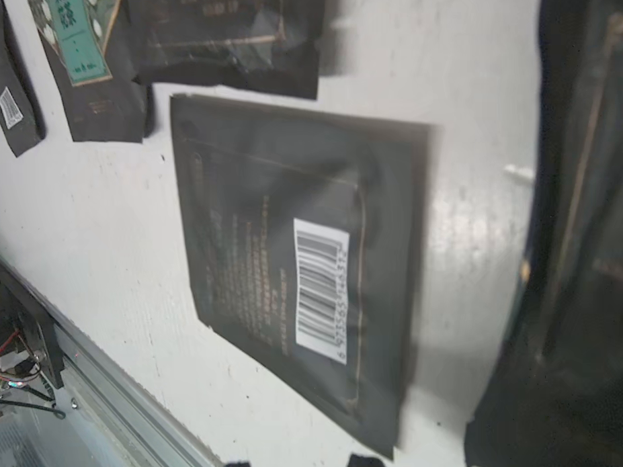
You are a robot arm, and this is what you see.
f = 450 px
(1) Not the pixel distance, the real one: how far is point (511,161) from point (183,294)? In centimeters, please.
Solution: 12.6
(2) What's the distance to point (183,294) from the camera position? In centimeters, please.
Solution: 16.8
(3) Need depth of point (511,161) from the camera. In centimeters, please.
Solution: 7.8
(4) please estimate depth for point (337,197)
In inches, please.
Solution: 4.0
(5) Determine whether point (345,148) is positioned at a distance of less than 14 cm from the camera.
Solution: yep
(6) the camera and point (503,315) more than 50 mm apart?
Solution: yep
